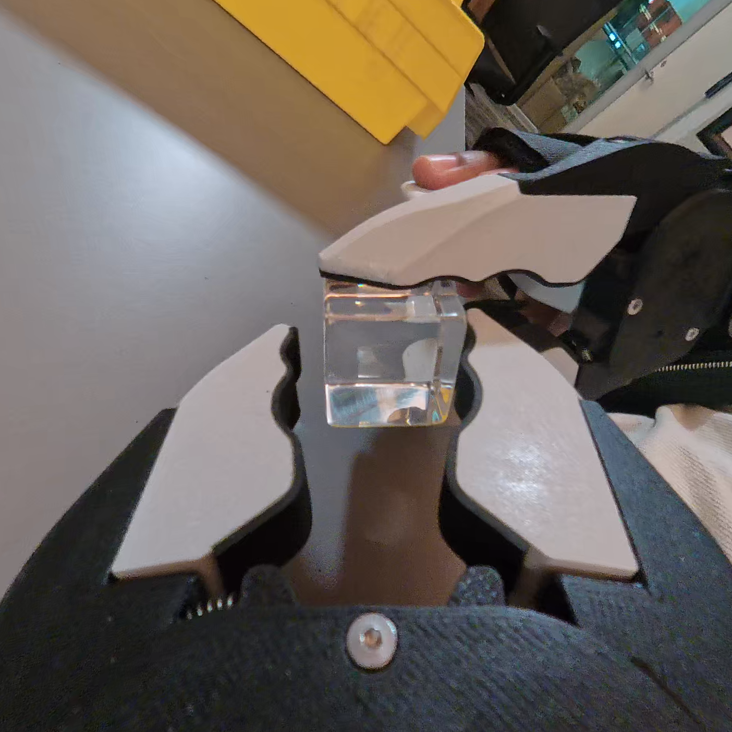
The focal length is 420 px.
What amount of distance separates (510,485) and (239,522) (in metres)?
0.05

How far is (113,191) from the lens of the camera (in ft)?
0.57

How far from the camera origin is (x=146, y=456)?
0.08 meters

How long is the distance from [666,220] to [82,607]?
0.17 m

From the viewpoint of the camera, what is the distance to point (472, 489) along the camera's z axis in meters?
0.07

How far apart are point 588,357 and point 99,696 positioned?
0.16m

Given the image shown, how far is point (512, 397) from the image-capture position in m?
0.09

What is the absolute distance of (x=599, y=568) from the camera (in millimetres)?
61

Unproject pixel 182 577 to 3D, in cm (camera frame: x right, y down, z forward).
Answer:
(-2.6, 3.1, 6.3)

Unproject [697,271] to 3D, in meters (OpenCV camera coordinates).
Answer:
(0.114, -0.033, 0.140)

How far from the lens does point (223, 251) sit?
0.643ft

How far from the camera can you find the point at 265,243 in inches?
8.42

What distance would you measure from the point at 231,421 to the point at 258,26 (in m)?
0.32

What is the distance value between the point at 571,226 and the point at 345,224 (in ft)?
0.55

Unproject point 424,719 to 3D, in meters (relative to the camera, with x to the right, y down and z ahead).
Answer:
(0.006, 0.037, 0.045)

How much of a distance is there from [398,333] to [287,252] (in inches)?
5.37

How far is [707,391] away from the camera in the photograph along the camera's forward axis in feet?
1.00

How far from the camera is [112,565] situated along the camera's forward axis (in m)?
0.06
